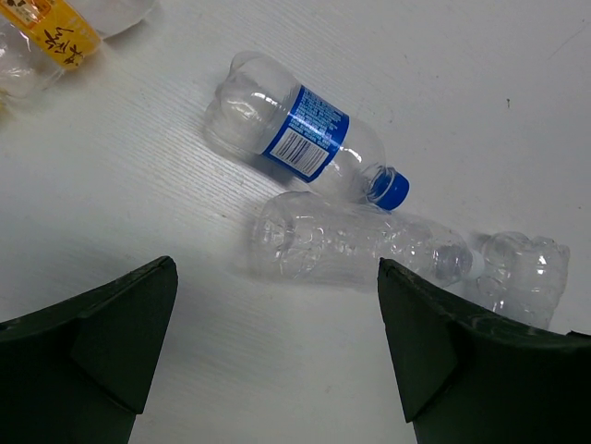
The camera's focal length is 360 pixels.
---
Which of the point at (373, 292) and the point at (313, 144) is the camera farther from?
point at (373, 292)
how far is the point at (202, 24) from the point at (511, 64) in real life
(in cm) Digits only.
30.4
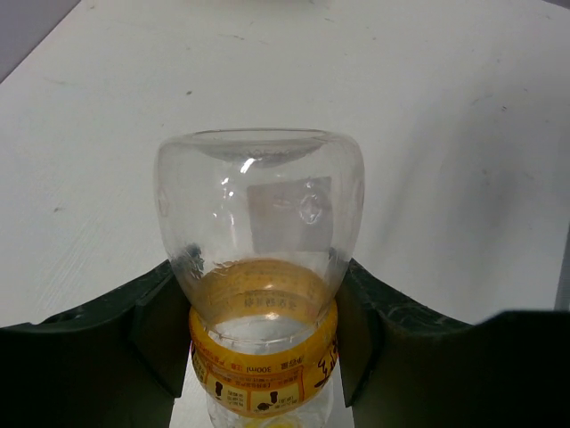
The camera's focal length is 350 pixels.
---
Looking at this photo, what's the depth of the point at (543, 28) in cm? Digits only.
50.5
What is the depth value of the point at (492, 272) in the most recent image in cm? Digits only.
37.5
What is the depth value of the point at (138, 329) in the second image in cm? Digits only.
8.3
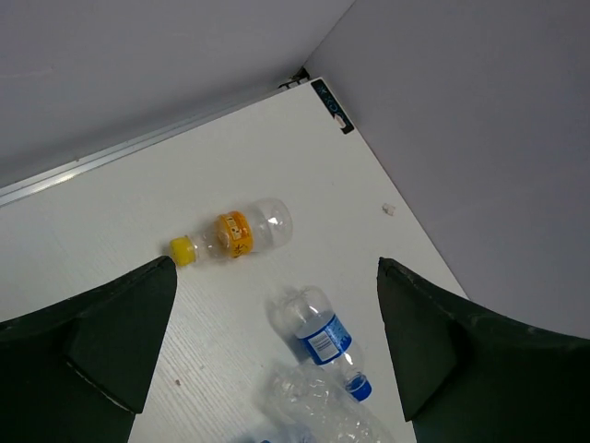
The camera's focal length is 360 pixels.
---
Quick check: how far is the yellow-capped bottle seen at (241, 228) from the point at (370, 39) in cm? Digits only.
38.3
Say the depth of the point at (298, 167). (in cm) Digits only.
56.9
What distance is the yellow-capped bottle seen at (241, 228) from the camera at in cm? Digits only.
42.3
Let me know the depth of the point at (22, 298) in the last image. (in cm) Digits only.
34.4
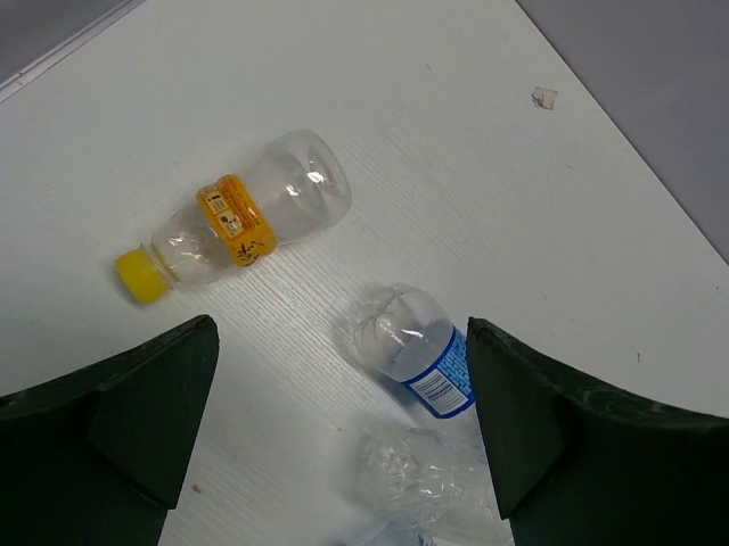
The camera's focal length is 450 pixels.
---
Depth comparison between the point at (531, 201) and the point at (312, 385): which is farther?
point at (531, 201)
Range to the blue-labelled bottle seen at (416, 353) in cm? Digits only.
29.1
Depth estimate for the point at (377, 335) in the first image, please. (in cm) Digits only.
32.3
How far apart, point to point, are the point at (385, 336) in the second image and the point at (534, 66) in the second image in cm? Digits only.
57.6
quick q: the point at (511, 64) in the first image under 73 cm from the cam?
Yes
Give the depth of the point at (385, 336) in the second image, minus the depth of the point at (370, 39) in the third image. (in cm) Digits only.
-50.4
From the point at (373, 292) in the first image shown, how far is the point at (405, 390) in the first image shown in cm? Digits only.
21.1
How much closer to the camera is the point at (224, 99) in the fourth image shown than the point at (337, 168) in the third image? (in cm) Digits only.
29.2
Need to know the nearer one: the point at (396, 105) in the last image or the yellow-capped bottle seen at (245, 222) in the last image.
yellow-capped bottle seen at (245, 222) in the last image
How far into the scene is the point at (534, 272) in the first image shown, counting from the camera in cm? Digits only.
30.9
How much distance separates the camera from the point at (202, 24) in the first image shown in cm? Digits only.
27.0
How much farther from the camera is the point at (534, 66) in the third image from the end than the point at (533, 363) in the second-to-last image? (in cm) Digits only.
42.5
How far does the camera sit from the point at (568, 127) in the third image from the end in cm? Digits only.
44.5
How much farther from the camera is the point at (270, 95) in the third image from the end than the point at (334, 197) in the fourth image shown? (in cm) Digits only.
16.0
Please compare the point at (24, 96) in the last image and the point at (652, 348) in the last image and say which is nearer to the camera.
point at (24, 96) in the last image
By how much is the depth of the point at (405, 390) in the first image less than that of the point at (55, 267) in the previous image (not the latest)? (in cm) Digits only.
25.1
